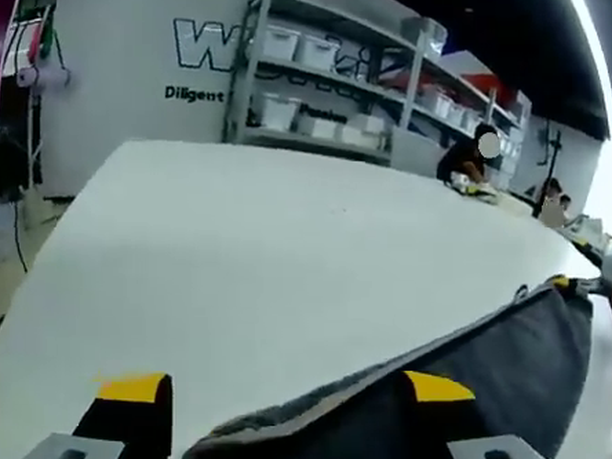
### Tell me: point (346, 372) or point (345, 130), which is nearer the camera?
point (346, 372)

### Given point (321, 28) and point (76, 181), return the one farther from the camera.
point (321, 28)

### Camera distance of point (77, 298)? Roughly is fine.
0.2 metres

### Where along the depth axis is point (152, 239), counting from the camera? Roughly is fine.
0.3 metres

### is point (405, 35) further away than 1 metre from cam
Yes or no?
yes

